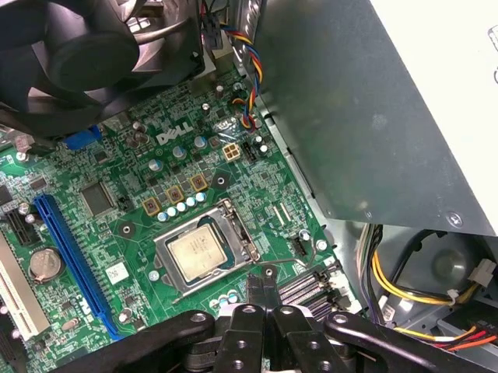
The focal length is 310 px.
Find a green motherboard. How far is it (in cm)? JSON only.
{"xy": [187, 149], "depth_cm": 22.5}
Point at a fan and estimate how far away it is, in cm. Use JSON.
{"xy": [76, 67], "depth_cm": 12.0}
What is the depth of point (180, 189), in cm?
22.0
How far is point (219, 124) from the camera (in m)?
0.228
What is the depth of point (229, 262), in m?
0.219
